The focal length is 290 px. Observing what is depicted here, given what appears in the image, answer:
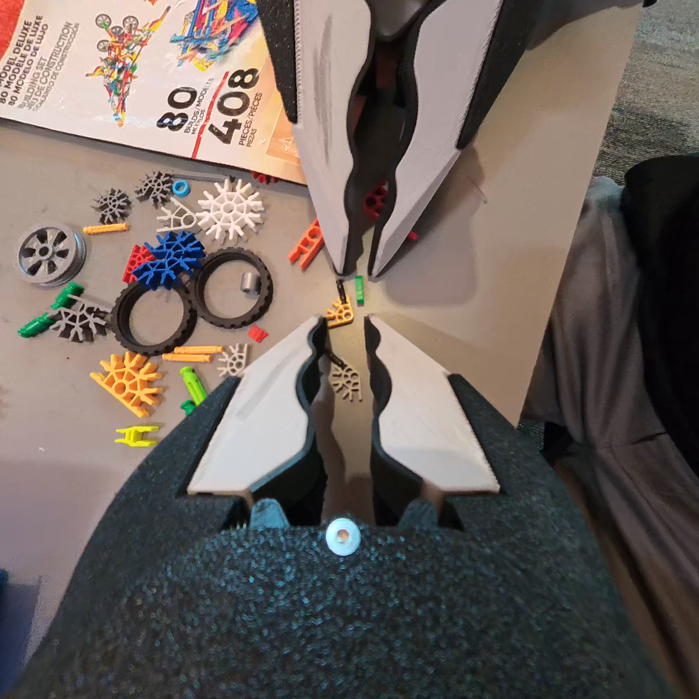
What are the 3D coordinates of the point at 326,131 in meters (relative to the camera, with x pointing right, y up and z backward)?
(-0.009, 0.082, -0.111)

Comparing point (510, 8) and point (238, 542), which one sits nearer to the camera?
point (238, 542)

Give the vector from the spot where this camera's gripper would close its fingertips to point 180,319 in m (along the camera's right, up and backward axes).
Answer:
(-0.092, 0.001, -0.009)

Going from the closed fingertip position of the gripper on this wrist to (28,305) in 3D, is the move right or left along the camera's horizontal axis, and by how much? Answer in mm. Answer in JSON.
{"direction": "left", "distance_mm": 184}

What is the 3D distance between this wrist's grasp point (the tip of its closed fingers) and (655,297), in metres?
0.226

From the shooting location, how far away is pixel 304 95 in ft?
0.343

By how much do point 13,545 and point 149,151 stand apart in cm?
22.6

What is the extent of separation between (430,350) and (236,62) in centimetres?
20.5

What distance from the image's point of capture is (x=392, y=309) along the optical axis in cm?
15.5

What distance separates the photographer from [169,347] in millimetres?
154

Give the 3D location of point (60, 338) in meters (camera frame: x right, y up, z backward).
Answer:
(-0.161, 0.006, -0.163)

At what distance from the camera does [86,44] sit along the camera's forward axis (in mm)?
193

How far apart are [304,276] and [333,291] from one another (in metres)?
0.019

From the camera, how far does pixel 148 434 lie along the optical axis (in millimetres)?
151

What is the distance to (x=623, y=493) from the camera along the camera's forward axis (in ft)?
0.713

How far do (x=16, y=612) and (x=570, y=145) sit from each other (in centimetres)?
36.9

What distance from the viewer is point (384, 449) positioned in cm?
7.1

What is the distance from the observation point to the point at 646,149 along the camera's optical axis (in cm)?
93.1

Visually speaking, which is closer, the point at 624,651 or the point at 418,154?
the point at 624,651

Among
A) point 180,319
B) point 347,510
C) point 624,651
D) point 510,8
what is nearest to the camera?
point 624,651

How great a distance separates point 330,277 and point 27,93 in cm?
23.7

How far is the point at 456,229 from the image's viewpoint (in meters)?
0.160

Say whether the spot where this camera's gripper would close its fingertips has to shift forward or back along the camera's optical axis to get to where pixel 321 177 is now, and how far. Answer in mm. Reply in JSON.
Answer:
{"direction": "back", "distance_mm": 32}

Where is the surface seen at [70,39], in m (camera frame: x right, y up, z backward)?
(-0.184, 0.205, -0.194)

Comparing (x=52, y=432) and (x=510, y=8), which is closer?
(x=510, y=8)

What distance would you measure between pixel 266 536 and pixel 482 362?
12.8 centimetres

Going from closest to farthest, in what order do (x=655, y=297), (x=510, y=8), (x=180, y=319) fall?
(x=510, y=8)
(x=180, y=319)
(x=655, y=297)
